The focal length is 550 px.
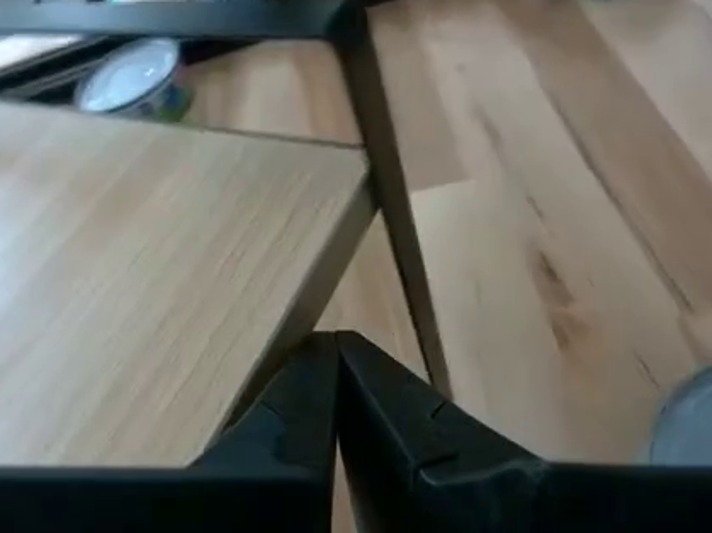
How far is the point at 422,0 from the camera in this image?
1.413 ft

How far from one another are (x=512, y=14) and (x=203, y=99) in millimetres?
232

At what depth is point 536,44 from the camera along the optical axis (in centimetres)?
36.4

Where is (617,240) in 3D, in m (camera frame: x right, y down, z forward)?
(0.117, -0.012, 0.264)

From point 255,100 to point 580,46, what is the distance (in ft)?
0.71

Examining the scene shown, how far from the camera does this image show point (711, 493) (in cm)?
3.8

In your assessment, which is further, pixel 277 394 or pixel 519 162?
pixel 519 162

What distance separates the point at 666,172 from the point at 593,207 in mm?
39

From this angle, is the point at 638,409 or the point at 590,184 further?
the point at 590,184

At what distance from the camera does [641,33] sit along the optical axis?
13.63 inches

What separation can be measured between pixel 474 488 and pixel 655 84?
13.09 inches

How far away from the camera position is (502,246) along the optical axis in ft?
0.91

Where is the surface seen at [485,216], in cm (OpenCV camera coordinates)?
(6.4, -2.5, 28.9)

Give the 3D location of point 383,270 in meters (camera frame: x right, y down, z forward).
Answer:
(0.013, 0.002, 0.282)

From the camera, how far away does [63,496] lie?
33mm

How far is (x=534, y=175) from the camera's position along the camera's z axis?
11.74 inches

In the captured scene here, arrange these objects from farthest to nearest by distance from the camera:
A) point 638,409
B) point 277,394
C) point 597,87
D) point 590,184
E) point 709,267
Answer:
point 597,87
point 590,184
point 709,267
point 638,409
point 277,394

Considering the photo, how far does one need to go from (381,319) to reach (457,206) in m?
0.08

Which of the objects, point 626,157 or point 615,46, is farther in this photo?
point 615,46

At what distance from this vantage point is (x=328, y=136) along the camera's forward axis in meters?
0.36

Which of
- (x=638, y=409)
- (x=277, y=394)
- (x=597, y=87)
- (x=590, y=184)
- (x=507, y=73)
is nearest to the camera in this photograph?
(x=277, y=394)

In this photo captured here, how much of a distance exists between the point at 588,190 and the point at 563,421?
0.397ft

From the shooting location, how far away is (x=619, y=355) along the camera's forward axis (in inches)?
9.11
